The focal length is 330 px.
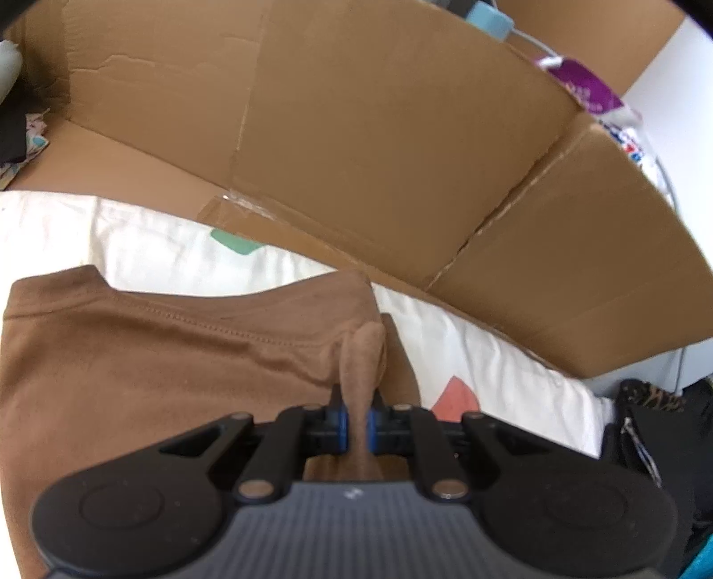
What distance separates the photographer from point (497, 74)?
0.449ft

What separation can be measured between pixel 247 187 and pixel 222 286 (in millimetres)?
111

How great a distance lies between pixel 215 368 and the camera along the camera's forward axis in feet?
0.49

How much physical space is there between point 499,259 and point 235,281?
0.19 metres

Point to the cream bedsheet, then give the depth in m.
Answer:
[490,364], 0.240 m

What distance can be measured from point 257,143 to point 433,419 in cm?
24.1

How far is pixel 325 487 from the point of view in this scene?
59 mm

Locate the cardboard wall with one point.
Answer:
(379, 133)

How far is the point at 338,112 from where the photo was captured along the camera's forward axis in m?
0.19

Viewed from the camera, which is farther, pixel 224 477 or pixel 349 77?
pixel 349 77

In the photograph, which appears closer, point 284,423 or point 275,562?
point 275,562

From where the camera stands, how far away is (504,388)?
23.4 cm

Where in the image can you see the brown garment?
(133, 379)

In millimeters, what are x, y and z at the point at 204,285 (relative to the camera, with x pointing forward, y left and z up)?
(203, 97, 17)

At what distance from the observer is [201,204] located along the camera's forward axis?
250 millimetres

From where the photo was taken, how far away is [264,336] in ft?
0.53

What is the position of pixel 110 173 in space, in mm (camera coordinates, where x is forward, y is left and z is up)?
(237, 236, 136)

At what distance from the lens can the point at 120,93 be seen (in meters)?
0.22

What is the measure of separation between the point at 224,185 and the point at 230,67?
11.4 centimetres

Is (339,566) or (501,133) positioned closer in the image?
(339,566)
